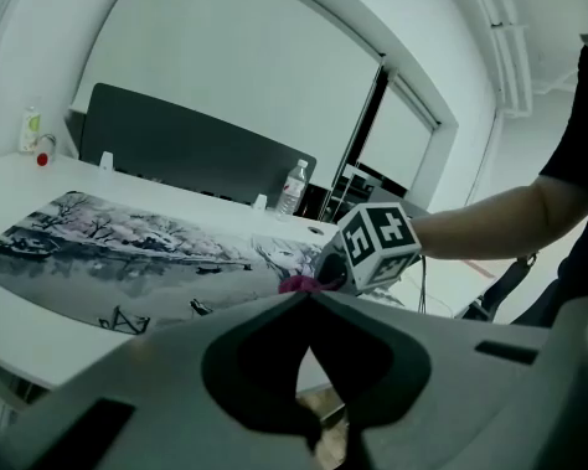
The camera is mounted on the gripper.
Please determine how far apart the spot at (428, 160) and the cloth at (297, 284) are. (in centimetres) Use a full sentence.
Going straight from the spot at (428, 160) to the cloth at (297, 284) covers 160.6 centimeters.

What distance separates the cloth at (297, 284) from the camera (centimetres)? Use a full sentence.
The estimated depth of the cloth at (297, 284) from the camera is 31.9 centimeters.

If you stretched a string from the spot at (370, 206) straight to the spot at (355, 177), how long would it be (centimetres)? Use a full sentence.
The spot at (370, 206) and the spot at (355, 177) are 101.9 centimeters apart.

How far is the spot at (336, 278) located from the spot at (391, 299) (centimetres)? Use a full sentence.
The vector from the spot at (336, 278) to the spot at (391, 299) has a length of 23.3 centimeters.

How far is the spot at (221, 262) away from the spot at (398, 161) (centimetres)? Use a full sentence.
Going straight from the spot at (221, 262) to the spot at (398, 161) covers 137.3 centimeters.

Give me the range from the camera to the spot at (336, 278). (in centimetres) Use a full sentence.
The camera is separated from the spot at (336, 278) by 31.7 centimeters.

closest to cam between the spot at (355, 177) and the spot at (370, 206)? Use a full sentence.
The spot at (355, 177) and the spot at (370, 206) differ in depth, and the closer of them is the spot at (370, 206).

